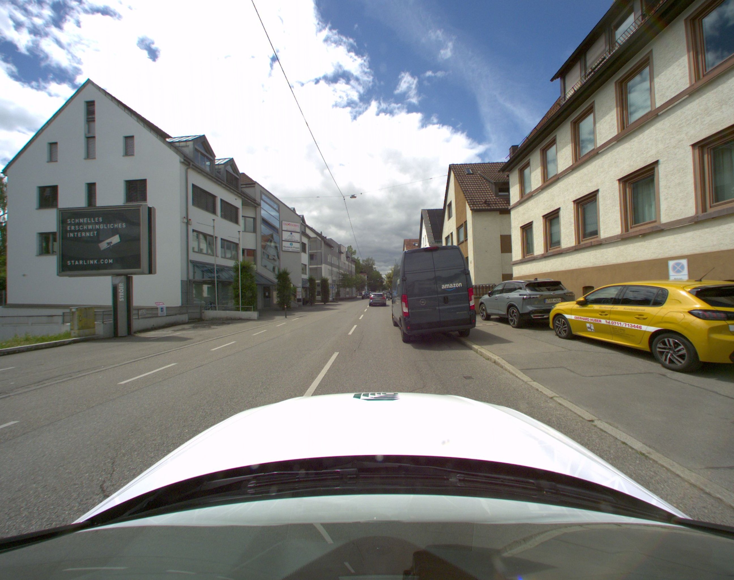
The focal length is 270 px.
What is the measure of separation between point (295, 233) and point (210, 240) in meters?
9.37

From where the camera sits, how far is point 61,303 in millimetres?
18913

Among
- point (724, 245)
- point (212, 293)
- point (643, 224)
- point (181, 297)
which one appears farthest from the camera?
point (212, 293)

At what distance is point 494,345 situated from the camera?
690 centimetres

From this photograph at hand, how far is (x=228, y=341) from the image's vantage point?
32.3 ft

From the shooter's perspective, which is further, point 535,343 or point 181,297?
point 181,297

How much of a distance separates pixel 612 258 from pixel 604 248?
1.40 ft

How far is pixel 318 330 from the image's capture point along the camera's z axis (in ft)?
39.0

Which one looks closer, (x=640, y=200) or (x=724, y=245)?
(x=724, y=245)

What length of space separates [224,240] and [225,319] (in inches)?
337

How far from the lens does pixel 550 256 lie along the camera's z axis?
11310 millimetres

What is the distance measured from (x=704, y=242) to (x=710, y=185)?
126cm

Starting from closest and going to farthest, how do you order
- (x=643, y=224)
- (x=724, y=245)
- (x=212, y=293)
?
(x=724, y=245), (x=643, y=224), (x=212, y=293)

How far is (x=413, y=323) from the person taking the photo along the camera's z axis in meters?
7.50

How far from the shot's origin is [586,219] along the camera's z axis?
9507 mm

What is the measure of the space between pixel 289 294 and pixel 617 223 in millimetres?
23535

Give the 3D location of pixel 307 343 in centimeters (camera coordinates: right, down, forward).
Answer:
(-197, 168, 844)

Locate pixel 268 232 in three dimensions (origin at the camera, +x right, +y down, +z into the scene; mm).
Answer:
(-12319, -6599, 32611)

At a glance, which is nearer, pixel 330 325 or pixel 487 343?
pixel 487 343

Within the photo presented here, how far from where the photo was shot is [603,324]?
19.0 ft

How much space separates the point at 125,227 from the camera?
37.3 feet

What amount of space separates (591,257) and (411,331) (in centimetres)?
679

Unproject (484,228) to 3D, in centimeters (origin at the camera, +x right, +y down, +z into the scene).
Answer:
(829, -433, 2023)
